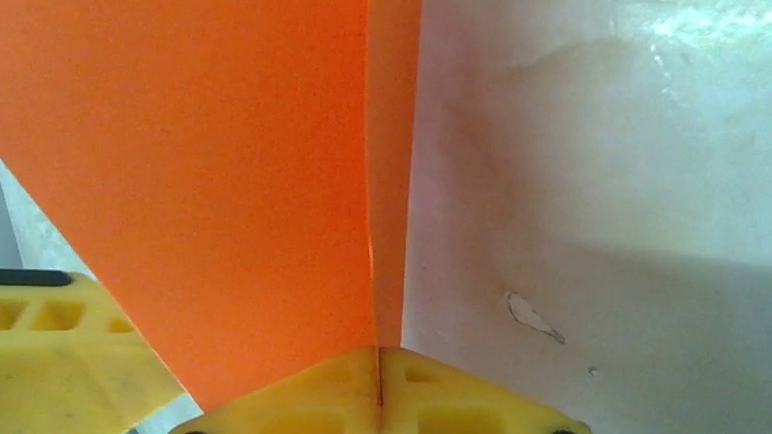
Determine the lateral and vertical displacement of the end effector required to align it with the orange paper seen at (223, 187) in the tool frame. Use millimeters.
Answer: left 28 mm, up 28 mm
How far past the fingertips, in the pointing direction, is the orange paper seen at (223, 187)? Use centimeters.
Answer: ~1.8 cm
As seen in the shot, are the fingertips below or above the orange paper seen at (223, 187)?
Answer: below
